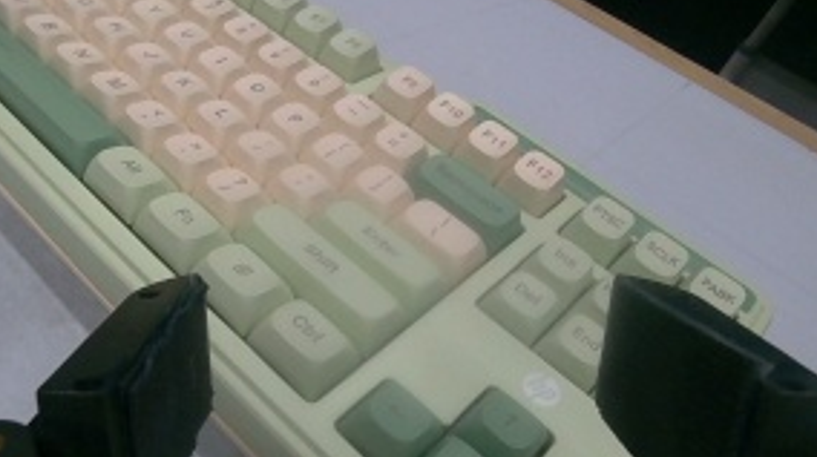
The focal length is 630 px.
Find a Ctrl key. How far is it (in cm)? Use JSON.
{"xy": [300, 340], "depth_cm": 14.7}
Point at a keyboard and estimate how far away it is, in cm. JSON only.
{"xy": [205, 136], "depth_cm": 19.3}
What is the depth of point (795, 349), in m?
0.239
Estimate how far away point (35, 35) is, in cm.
20.1
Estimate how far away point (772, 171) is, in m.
0.335
